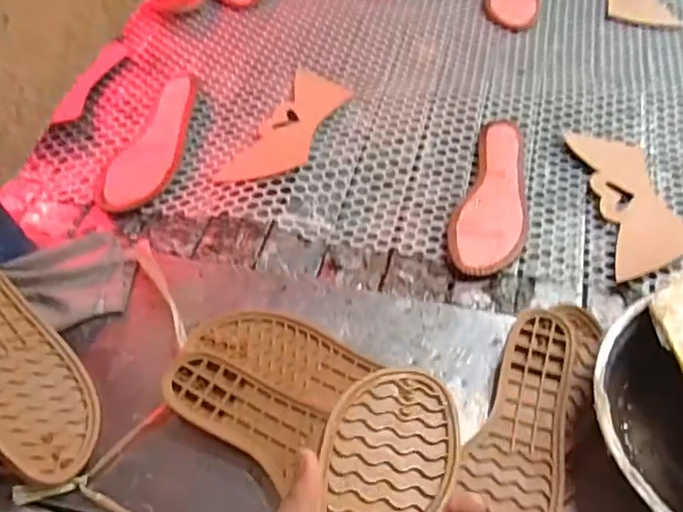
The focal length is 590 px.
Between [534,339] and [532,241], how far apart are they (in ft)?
0.524

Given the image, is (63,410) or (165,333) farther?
(165,333)

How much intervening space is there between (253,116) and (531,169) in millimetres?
339

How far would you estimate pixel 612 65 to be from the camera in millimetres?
772

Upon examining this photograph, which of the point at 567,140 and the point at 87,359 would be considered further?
the point at 567,140

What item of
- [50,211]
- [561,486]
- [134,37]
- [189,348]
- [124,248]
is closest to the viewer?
[561,486]

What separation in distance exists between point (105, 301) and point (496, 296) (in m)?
0.363

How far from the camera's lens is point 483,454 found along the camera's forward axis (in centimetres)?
41.9

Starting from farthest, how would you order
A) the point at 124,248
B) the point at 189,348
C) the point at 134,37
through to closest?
the point at 134,37
the point at 124,248
the point at 189,348

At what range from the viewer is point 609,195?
0.627 m

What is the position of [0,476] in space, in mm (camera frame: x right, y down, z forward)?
(-237, 155, 429)

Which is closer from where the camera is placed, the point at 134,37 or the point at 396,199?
the point at 396,199

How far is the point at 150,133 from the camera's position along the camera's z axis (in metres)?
0.732

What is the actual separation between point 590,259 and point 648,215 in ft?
0.282

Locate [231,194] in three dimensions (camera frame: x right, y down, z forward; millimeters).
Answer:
(-115, -64, 653)

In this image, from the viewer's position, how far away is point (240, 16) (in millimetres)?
876

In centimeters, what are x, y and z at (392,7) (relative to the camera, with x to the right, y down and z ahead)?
(7.7, -36.0, 88.3)

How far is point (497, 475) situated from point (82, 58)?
0.515 meters

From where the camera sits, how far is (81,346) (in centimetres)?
52.8

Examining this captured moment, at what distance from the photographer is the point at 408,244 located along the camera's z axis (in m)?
0.612

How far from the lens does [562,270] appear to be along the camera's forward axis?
0.578 meters

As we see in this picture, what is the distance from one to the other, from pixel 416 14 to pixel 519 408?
2.071ft

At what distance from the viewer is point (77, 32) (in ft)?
1.889
